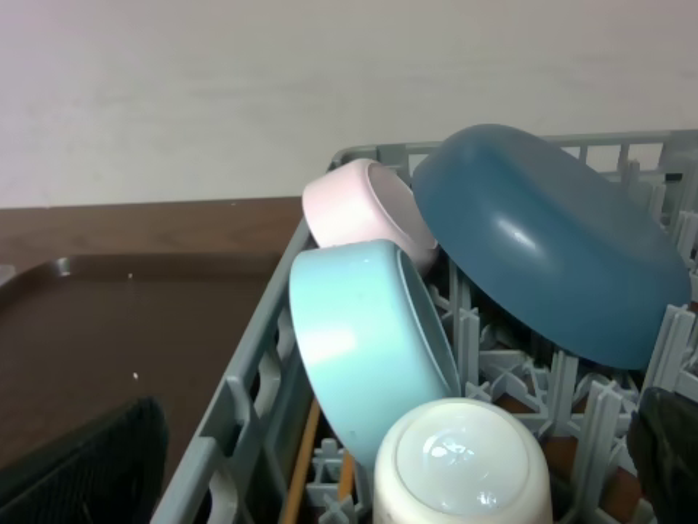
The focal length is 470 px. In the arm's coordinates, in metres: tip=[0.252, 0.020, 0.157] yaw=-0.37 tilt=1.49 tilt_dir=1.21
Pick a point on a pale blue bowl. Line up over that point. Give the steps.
Pale blue bowl: at (381, 368)
Going straight down, the gripper lands: below the picture
Gap right in the picture: about -0.010 m
Gap up in the picture: about 0.082 m
Picture right, in the arm's axes = (cos(yaw), sin(yaw)) = (cos(-0.37), sin(-0.37)) = (0.932, -0.362)
Picture up, in the arm's axes = (-sin(yaw), cos(yaw)) = (0.362, 0.932)
Move = gap right * picture right + gap up * picture up = -0.010 * (0.932, -0.362) + 0.082 * (0.362, 0.932) = (0.020, 0.080) m
New position = tip + move = (0.252, 0.020) + (0.020, 0.080) = (0.272, 0.100) m
Length of the move = sqrt(0.020^2 + 0.080^2) = 0.082 m
Lined up before moving (within 0.02 m)? 0.082 >= 0.02, so no
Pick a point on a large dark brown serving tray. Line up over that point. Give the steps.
Large dark brown serving tray: at (102, 329)
Going straight down, the gripper lands: below the picture
Gap right in the picture: about -0.270 m
Gap up in the picture: about 0.260 m
Picture right, in the arm's axes = (cos(yaw), sin(yaw)) = (cos(-0.37), sin(-0.37)) = (0.932, -0.362)
Picture up, in the arm's axes = (-sin(yaw), cos(yaw)) = (0.362, 0.932)
Move = gap right * picture right + gap up * picture up = -0.270 * (0.932, -0.362) + 0.260 * (0.362, 0.932) = (-0.158, 0.340) m
New position = tip + move = (0.252, 0.020) + (-0.158, 0.340) = (0.094, 0.360) m
Length of the move = sqrt((-0.158)^2 + 0.340^2) = 0.375 m
Lined up before moving (within 0.02 m)? 0.375 >= 0.02, so no
